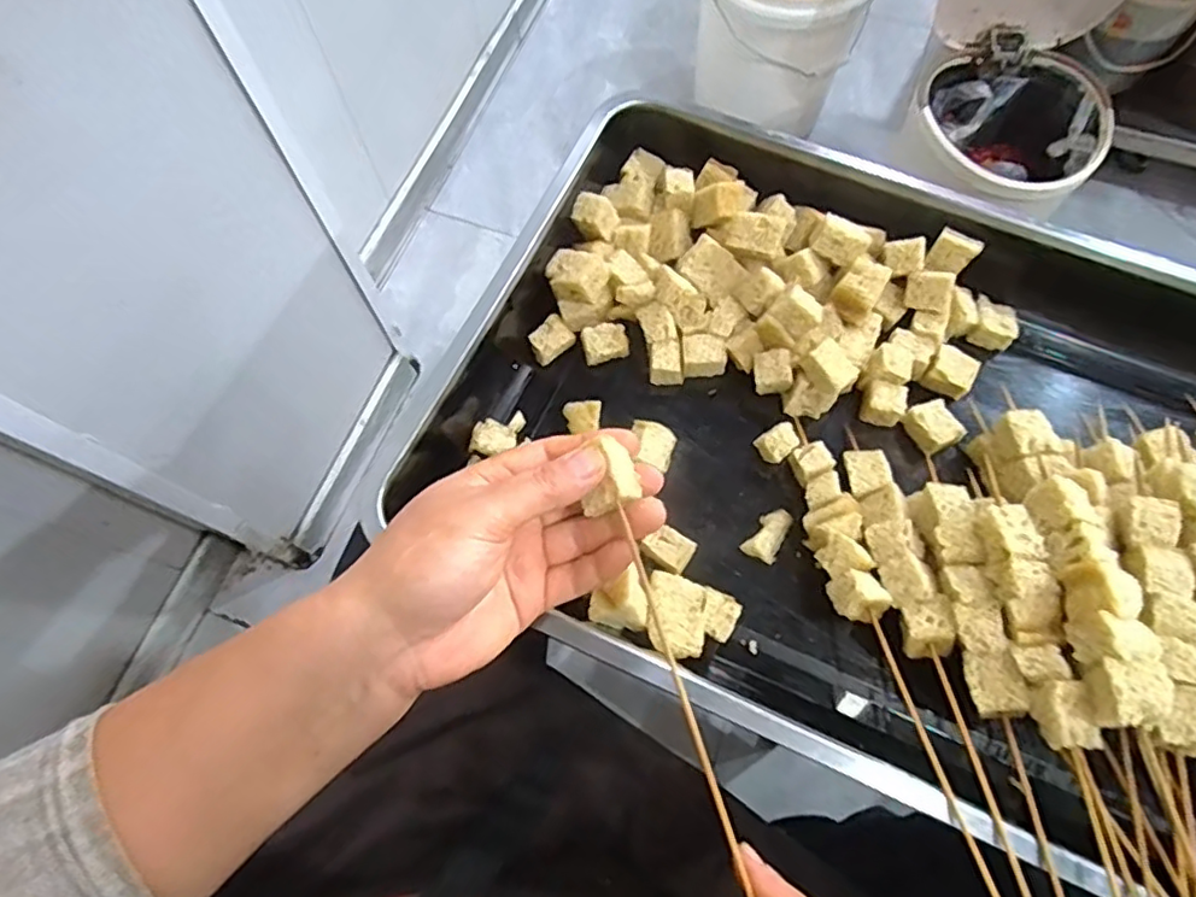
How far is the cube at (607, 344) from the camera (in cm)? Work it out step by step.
Edges: (582, 349), (628, 337)
True size ≈ 3.3 cm
Apparent size = √((628 − 582)² + (349 − 337)²) = 48 px
Focal length ≈ 700 px
Depth = focal length × true size ÷ apparent size = 700 × 3.3 ÷ 48 = 48.1 cm
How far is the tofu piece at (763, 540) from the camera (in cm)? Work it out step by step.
Edges: (782, 509), (757, 560)
True size ≈ 3.6 cm
Apparent size = √((782 − 757)² + (560 − 509)²) = 57 px
Depth = focal length × true size ÷ apparent size = 700 × 3.6 ÷ 57 = 44.2 cm
